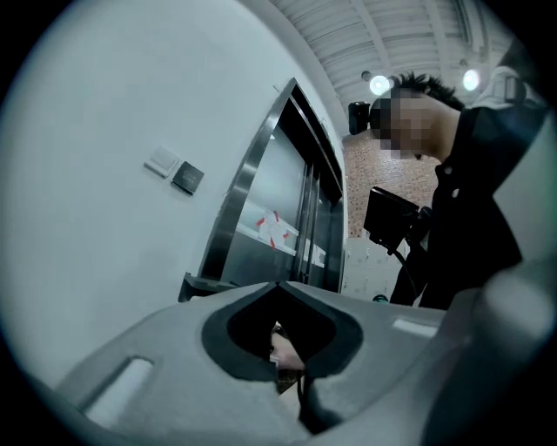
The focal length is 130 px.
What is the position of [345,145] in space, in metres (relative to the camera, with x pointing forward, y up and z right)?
(3.682, 2.502, 2.193)

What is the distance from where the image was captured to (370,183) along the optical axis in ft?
8.786

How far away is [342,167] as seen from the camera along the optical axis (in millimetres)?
3158

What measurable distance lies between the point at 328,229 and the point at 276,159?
1.528 m

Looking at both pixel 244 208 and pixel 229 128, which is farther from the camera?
pixel 244 208

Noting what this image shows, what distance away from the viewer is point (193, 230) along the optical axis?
401mm

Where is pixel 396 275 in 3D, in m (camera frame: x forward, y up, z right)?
(1.403, -0.771, 1.652)

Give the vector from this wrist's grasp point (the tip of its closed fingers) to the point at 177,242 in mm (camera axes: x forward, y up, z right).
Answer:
(242, -15, -332)

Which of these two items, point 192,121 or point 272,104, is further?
point 272,104

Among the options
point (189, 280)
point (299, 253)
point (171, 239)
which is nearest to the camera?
point (189, 280)

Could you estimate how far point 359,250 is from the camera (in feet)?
6.229

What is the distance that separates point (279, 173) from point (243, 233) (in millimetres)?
665

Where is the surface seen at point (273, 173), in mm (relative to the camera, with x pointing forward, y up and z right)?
(1081, 405, -46)

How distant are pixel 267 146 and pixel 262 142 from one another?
45.2 cm

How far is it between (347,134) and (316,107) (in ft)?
7.415

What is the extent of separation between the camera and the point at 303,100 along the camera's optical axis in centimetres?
141.8

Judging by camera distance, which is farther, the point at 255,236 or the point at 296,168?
the point at 296,168

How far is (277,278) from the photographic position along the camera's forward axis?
3.272 feet

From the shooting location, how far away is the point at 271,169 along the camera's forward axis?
3.505 ft

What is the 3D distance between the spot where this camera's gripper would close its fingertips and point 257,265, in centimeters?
79.7

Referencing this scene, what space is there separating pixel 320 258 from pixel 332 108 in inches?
168.17

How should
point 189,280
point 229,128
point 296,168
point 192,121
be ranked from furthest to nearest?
point 296,168, point 229,128, point 192,121, point 189,280

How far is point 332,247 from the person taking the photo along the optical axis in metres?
2.055

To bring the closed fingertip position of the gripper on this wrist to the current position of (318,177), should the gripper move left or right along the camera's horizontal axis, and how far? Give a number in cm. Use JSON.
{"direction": "right", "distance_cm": 55.2}

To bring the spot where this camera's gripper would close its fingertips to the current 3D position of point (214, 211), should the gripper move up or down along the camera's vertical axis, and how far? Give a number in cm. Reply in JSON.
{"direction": "up", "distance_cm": 9.1}

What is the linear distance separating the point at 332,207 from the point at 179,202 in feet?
7.957

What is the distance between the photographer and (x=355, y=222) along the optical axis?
253.2cm
